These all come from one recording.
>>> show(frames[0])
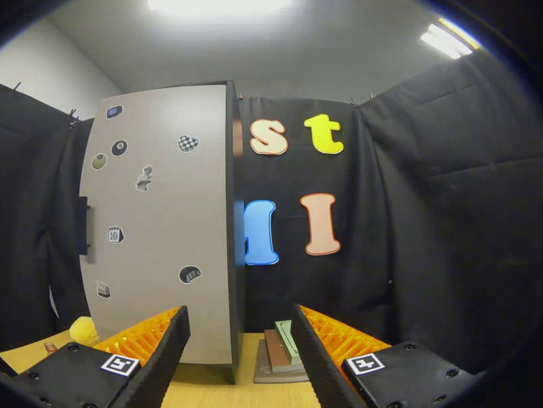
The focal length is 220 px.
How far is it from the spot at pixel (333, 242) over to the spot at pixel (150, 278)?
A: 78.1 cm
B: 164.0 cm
A
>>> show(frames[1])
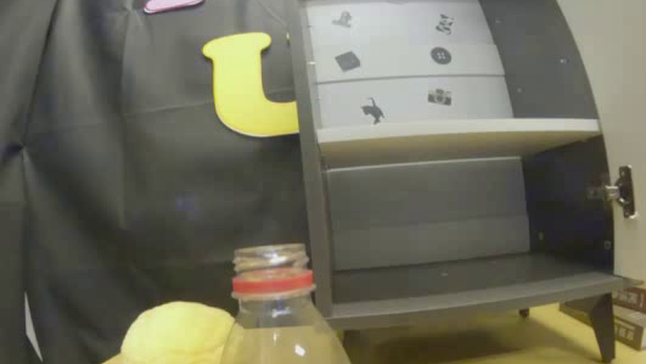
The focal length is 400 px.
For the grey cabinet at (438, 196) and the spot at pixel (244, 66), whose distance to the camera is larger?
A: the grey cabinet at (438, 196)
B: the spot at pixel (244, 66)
B
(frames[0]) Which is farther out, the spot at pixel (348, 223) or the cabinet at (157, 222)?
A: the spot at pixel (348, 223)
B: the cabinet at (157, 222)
A
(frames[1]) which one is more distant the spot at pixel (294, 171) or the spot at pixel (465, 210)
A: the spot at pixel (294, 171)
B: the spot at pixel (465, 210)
A
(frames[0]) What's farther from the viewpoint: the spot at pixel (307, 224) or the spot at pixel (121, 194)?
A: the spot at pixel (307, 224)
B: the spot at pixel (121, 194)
A
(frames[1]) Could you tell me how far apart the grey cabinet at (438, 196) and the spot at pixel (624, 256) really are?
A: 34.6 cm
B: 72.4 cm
A
